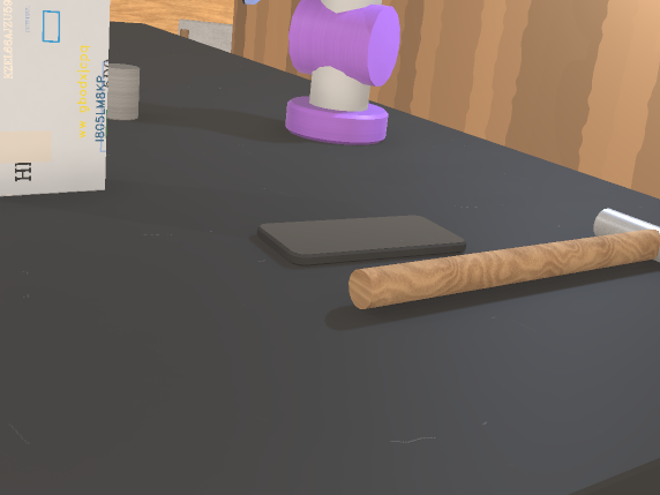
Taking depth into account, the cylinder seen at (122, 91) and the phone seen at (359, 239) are 17.6 inches apart.
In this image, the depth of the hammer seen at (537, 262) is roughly 23.2 inches.
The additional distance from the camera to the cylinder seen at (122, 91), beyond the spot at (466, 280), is 16.1 inches.
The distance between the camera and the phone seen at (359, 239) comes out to 24.8 inches.
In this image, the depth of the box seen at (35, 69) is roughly 25.5 inches.
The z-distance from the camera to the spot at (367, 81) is 38.4 inches.
